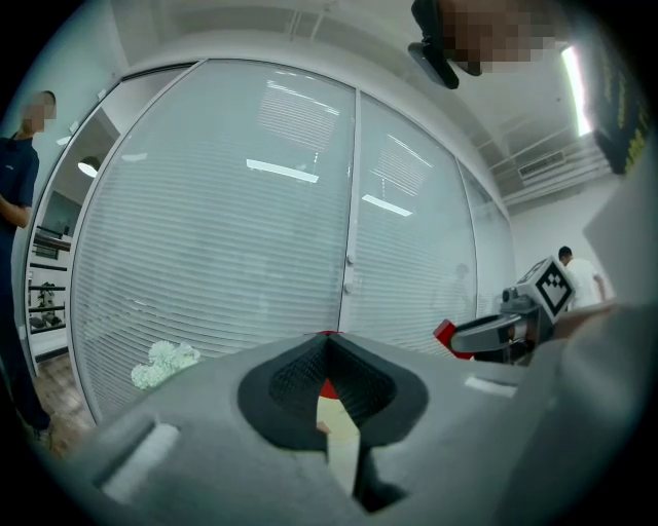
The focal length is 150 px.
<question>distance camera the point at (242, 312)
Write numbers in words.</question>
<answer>three hundred ninety-six millimetres</answer>
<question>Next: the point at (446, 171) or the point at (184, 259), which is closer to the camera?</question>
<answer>the point at (184, 259)</answer>
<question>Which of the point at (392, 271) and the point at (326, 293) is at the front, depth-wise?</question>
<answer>the point at (326, 293)</answer>
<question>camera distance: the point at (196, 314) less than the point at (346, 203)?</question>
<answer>yes</answer>
